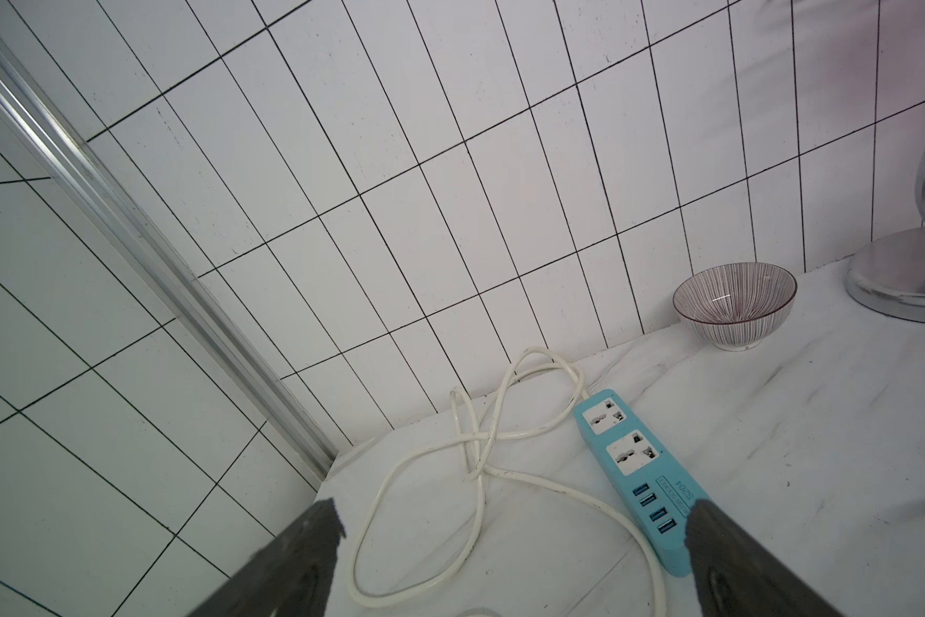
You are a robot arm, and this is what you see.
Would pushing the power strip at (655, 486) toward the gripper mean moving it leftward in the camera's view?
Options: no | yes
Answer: yes
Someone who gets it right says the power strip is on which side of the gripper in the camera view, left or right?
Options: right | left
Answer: right
